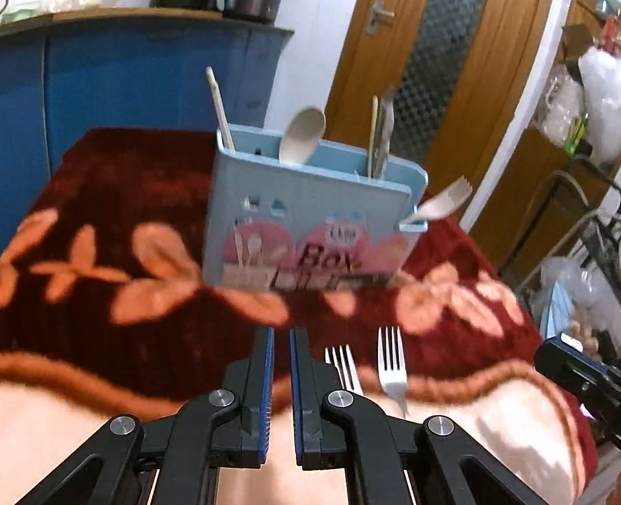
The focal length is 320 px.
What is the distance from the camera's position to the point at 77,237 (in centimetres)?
24.1

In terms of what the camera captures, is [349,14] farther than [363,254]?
Yes

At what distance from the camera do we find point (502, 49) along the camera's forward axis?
3.436 feet

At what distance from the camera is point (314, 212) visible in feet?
0.738

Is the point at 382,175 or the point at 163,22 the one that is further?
the point at 163,22

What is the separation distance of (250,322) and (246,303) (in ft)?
0.061

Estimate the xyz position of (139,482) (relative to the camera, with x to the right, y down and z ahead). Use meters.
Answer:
(-0.039, 0.055, 0.054)

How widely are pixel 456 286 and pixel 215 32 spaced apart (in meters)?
0.983

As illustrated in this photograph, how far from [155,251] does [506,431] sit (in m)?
0.352

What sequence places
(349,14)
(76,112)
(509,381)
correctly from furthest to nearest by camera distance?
(349,14) > (76,112) > (509,381)

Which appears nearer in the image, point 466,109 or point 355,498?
point 355,498

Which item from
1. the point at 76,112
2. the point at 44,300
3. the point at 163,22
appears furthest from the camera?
the point at 163,22

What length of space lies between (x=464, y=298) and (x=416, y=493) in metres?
0.299

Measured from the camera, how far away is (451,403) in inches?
8.61

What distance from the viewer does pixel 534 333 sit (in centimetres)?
31.7

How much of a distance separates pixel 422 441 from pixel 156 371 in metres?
0.172

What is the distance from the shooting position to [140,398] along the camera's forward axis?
0.529 feet

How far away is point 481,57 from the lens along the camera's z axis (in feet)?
3.635

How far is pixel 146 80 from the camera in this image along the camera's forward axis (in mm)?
655

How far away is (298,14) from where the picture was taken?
1226 millimetres

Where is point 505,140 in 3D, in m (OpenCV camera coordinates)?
(0.952, -0.533, 1.273)

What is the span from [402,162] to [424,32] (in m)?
1.296

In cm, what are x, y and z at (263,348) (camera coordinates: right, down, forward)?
(-1.5, 3.2, 10.3)
